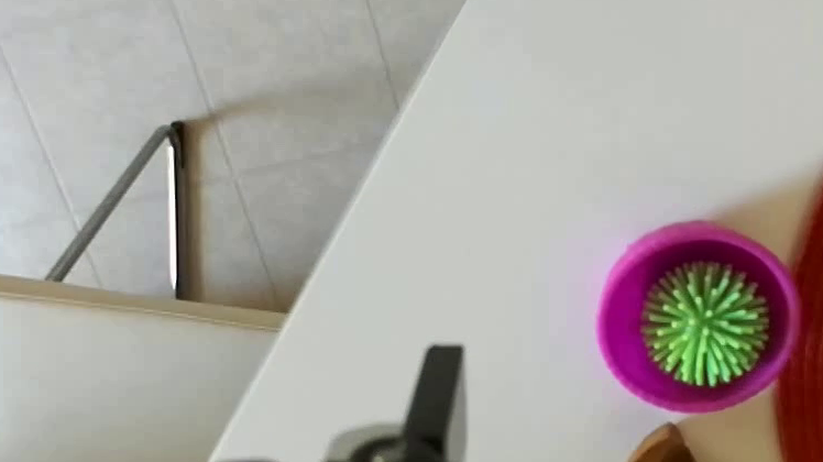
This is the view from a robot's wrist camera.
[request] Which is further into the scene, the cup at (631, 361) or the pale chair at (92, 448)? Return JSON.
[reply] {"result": "pale chair"}
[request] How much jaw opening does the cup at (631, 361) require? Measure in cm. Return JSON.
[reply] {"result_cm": 5.8}
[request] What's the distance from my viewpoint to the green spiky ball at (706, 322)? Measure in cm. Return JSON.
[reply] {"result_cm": 23.7}
